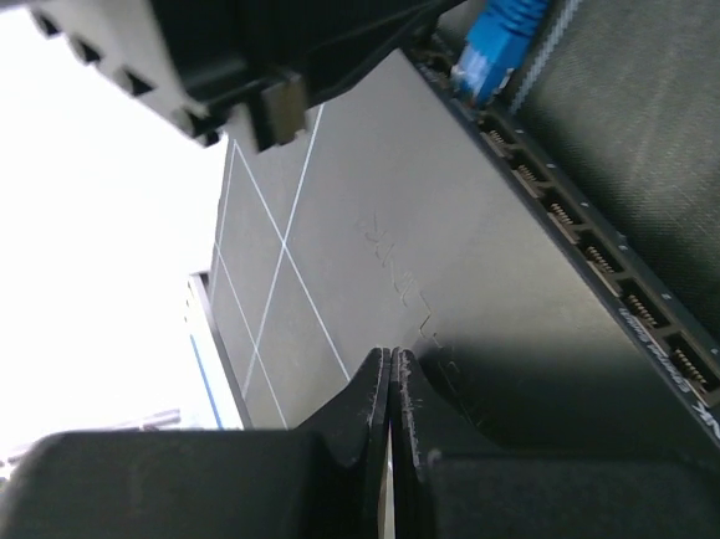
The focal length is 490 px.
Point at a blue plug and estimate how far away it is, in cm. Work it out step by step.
Position in the image: (501, 34)
Edges: (468, 33), (522, 58)
Size in pixels = sqrt((522 - 468)**2 + (58 - 33)**2) = 60 px
True size ~ 1.5 cm
Distance from the camera = focal length * true size / size in pixels = 490 * 1.5 / 60 = 12.2 cm
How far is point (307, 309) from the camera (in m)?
0.274
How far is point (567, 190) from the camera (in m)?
0.118
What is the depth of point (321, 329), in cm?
26.3
